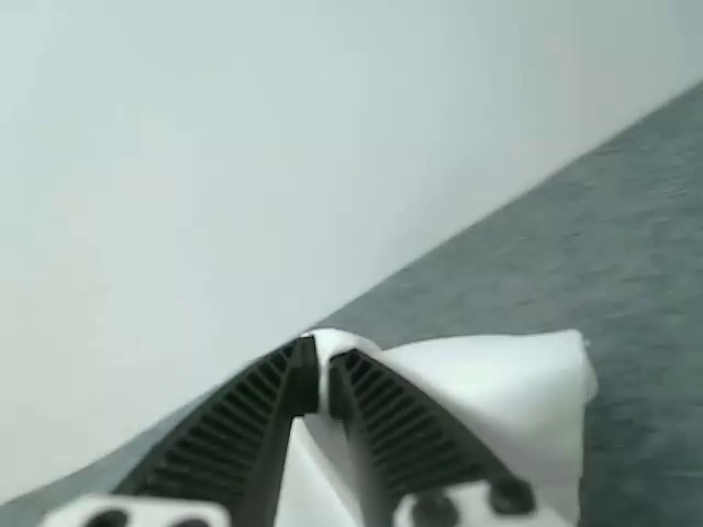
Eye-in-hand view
Question: Answer this for the image: the point at <193, 228> closer to the camera than the point at <484, 189>?
A. Yes
B. No
Answer: A

Question: Answer this for the image: the point at <23, 97> closer to the camera than the point at <302, 187>?
A. No
B. Yes
Answer: B

Question: Answer this for the image: the point at <321, 165> closer to the camera than the point at <78, 25>?
A. Yes
B. No
Answer: B

Question: Tell me how far it is between the point at <606, 45> and the point at <193, 228>.
A. 70 cm
B. 46 cm
Answer: B

Question: Estimate the real-world distance between the point at <78, 25> and the point at <484, 189>.
A. 136 cm
B. 41 cm
C. 91 cm
D. 61 cm
Answer: B

Question: From where this photo was taken, how far away is the point at <606, 45>?
A. 51 cm
B. 85 cm
Answer: A

